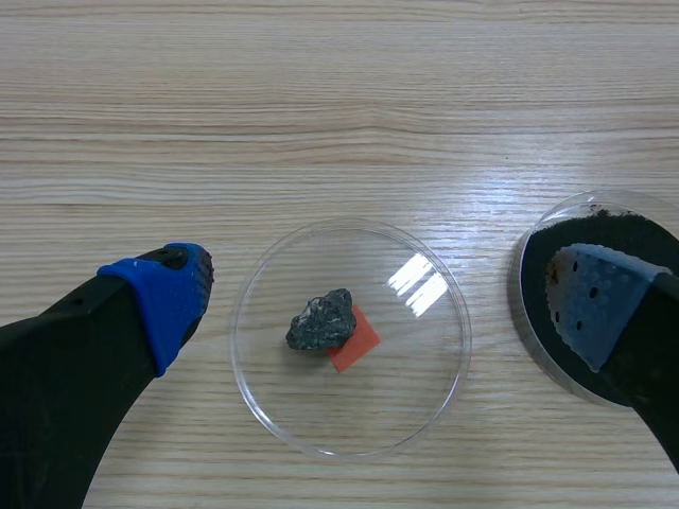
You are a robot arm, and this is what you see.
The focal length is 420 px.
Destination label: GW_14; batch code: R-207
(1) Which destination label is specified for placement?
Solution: The specified destination label is GW_14.
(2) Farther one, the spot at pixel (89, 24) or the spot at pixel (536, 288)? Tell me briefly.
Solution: The spot at pixel (89, 24) is further.
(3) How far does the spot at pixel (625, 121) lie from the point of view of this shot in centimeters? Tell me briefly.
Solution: That's 21 cm.
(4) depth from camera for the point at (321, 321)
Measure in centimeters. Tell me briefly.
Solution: Looks like 15 cm.
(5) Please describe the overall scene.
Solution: A clear round dish near the centre holds a dark, rough rock and a small red-orange piece. To the right, another clear dish contains a black granular substance, partly covered by a gripper finger. A second gripper finger with a blue tip is visible on the left.
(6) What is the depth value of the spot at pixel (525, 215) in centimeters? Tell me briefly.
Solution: It's about 19 cm away.
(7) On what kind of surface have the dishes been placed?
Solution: The dishes rest on a light surface with a wood-grain pattern.
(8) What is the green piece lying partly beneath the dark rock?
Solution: The piece is red-orange, not green.
